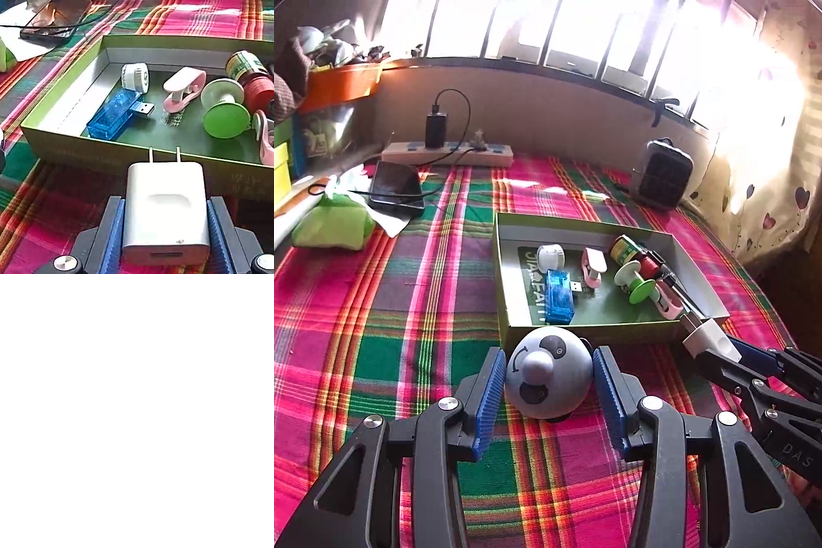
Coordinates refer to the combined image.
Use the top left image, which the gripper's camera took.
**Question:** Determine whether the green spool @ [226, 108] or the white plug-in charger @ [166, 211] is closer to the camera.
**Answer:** The white plug-in charger.

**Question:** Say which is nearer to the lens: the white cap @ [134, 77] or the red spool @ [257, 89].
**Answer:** The red spool.

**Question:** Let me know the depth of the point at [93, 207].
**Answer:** 19.5 cm.

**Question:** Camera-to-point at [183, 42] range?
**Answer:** 27.2 cm.

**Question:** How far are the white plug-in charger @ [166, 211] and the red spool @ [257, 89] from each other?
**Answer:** 13.8 cm.

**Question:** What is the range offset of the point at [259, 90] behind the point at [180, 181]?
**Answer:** 8.6 cm.

